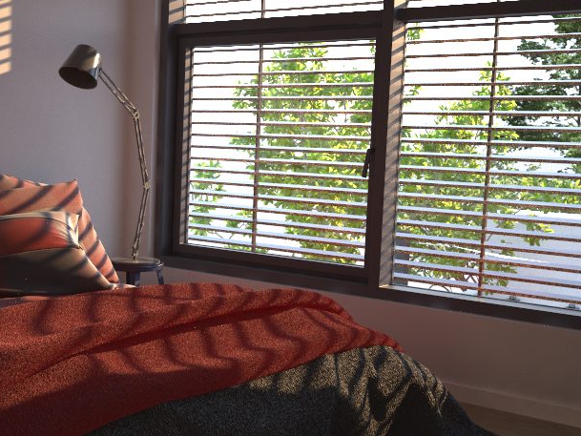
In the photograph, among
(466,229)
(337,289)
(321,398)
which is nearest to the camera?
(321,398)

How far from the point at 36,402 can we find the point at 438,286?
2569 millimetres

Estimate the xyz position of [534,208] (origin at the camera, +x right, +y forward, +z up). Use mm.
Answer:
(1126, 3940, 44)

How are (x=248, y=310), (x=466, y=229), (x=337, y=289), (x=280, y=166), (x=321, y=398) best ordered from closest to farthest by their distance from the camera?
(x=321, y=398)
(x=248, y=310)
(x=466, y=229)
(x=337, y=289)
(x=280, y=166)

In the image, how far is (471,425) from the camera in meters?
3.50

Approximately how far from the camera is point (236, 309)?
9.24ft

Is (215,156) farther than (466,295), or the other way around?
(215,156)

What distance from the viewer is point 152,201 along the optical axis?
5064mm

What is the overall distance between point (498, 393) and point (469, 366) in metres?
0.18

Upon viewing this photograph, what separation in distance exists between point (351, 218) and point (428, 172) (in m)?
0.50

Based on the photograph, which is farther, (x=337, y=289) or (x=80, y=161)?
(x=80, y=161)

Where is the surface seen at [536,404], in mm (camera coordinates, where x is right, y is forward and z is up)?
(1091, 3783, -826)

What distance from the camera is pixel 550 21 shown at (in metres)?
3.87

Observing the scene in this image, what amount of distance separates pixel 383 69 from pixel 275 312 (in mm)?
1639

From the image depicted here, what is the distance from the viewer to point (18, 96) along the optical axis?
4420mm

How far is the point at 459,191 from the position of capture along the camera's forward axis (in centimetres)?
414

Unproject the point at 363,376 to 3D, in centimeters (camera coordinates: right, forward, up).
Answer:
(25, 296, -55)

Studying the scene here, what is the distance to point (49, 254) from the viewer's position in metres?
3.33

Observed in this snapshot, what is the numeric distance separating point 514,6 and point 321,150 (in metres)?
1.24

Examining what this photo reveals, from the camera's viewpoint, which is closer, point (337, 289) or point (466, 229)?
point (466, 229)

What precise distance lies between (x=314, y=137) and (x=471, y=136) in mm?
891

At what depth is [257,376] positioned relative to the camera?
256cm

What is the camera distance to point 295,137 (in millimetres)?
4655
